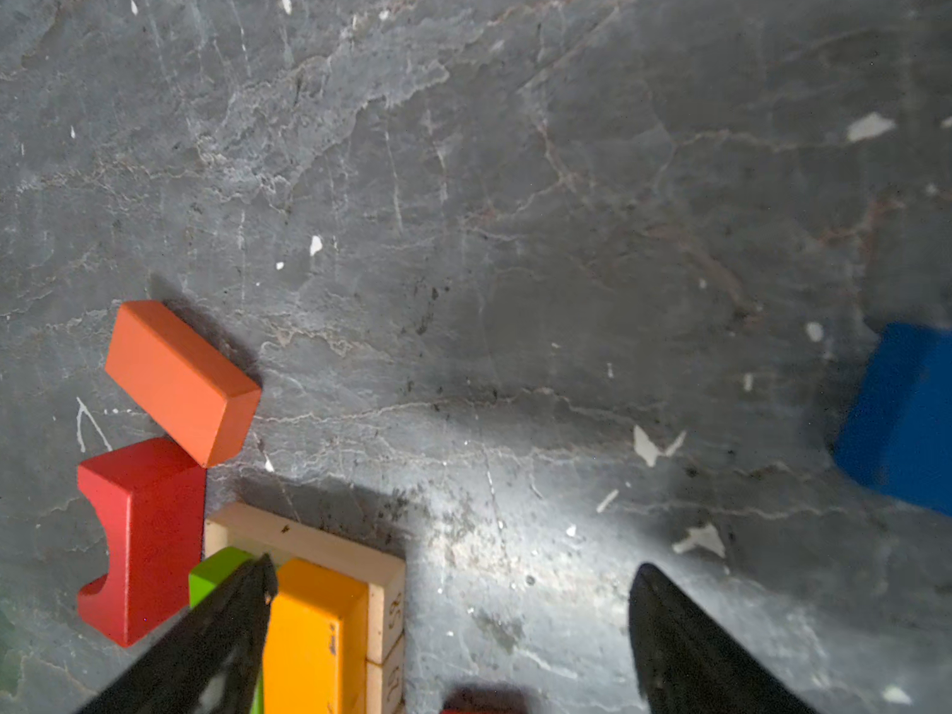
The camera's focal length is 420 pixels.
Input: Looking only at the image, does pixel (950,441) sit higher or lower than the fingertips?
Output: higher
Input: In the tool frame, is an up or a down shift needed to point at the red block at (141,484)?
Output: down
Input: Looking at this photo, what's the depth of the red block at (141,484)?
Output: 14.7 cm
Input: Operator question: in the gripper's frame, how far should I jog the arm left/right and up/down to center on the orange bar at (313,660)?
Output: 3.7 cm to the left, 4.2 cm down
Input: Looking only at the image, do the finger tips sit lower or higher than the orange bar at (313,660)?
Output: higher
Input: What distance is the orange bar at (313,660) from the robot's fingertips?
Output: 5.7 cm
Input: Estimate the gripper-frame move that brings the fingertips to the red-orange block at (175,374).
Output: 9.3 cm to the left, 1.2 cm up, 6.6 cm forward
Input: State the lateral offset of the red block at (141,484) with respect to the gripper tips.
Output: 10.5 cm to the left
